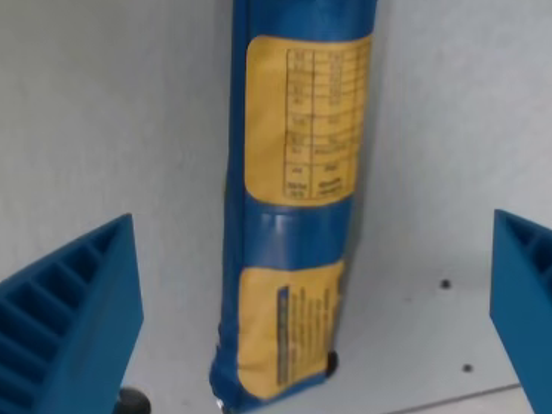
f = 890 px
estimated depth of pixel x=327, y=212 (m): 0.262
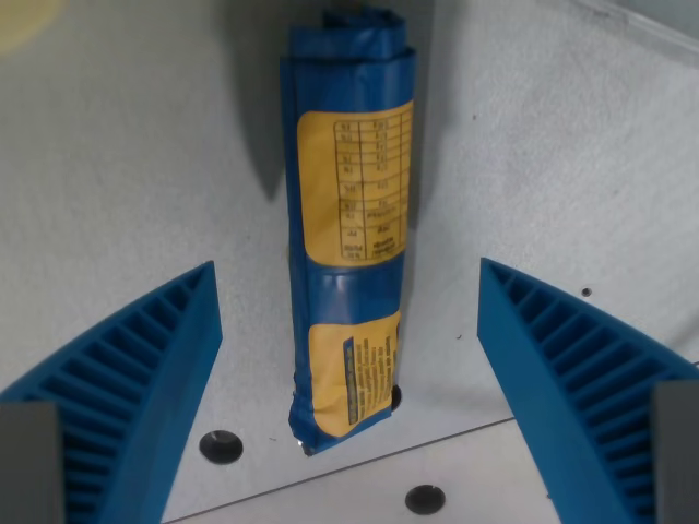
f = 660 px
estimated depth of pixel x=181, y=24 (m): 0.201
